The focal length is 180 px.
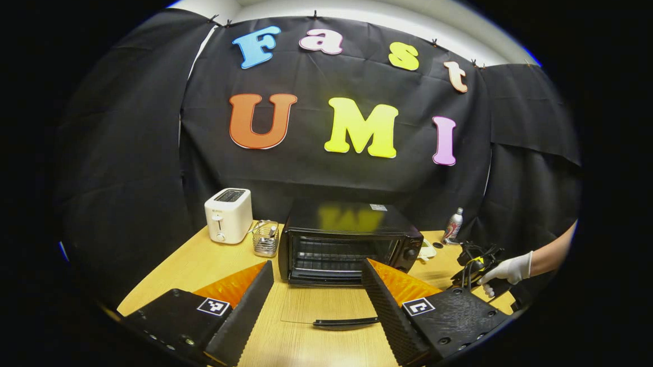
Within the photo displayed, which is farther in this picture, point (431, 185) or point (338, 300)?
point (431, 185)

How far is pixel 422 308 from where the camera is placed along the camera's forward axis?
0.190 feet

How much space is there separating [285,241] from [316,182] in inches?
17.37

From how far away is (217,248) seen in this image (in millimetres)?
455

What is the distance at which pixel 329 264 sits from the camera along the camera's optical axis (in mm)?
422

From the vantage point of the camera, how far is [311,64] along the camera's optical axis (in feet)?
2.160

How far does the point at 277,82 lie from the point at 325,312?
3.025 ft

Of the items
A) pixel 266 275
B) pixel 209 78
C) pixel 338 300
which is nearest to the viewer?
pixel 266 275

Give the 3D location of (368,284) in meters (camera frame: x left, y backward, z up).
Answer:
(-0.034, -0.120, -0.091)

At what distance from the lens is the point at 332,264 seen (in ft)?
1.388

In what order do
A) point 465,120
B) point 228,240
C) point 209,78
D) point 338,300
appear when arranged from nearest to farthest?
point 338,300
point 228,240
point 209,78
point 465,120

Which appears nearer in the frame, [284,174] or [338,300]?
[338,300]

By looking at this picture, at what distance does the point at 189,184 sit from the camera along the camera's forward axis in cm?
66.7

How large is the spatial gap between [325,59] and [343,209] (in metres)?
0.771

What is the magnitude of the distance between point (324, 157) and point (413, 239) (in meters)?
0.520

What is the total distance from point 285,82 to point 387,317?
2.837ft

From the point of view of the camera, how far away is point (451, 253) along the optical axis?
1.671 feet

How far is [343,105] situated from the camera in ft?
2.376

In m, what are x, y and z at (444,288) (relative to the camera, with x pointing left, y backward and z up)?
(-0.336, -0.340, -0.328)

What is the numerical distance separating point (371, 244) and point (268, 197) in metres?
0.472

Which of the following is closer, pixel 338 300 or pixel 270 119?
pixel 338 300

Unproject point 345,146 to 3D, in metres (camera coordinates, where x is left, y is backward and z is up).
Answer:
(-0.079, -0.749, 0.177)

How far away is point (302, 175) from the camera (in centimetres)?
74.2
